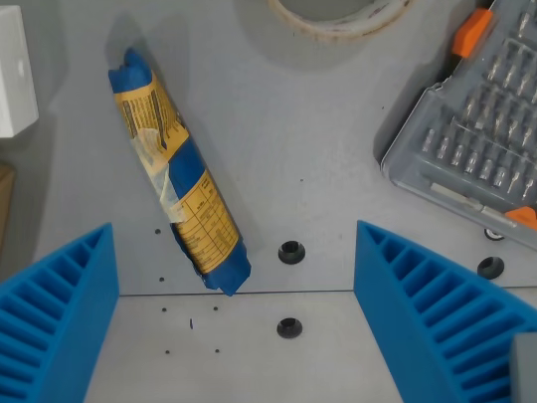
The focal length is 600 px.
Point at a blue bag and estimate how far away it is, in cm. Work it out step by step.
Location: (176, 171)
Opposite edges: (122, 65), (235, 291)
Span in the image = sqrt((235 - 122)^2 + (291 - 65)^2) = 253 px
Physical span: about 14.9 cm
Depth = focal length * physical span / span in the image = 600 * 14.9 / 253 = 35.3 cm
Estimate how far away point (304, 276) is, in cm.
40.8
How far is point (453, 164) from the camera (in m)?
0.352
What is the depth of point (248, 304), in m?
0.417
